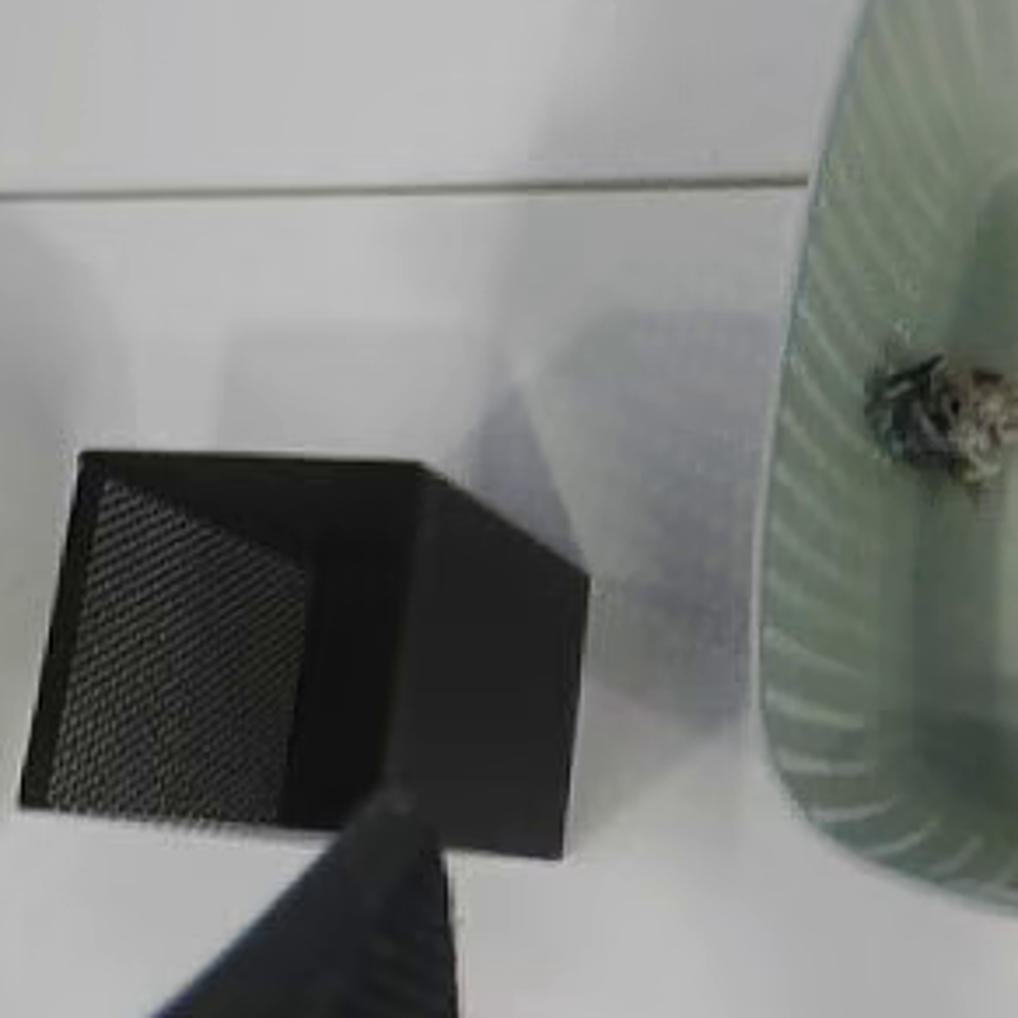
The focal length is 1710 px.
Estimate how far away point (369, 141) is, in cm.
46.2
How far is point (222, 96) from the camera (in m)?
0.474
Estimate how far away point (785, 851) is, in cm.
39.2
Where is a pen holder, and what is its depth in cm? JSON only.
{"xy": [288, 638], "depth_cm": 40.8}
